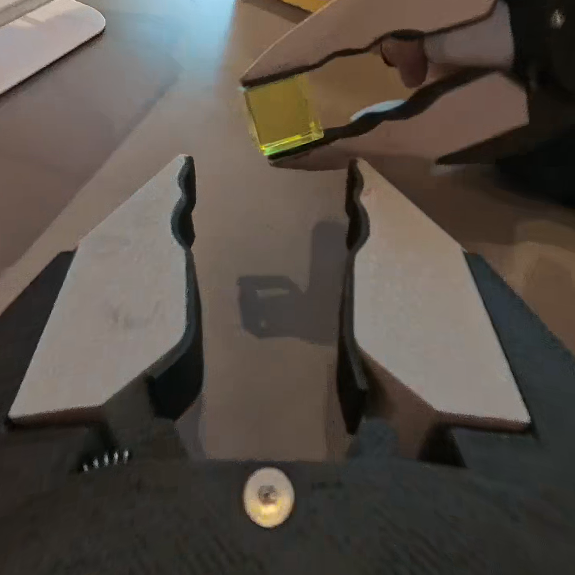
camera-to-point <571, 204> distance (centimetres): 32.2
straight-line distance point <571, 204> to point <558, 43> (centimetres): 21.1
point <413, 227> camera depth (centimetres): 10.0
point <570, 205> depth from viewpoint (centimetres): 32.2
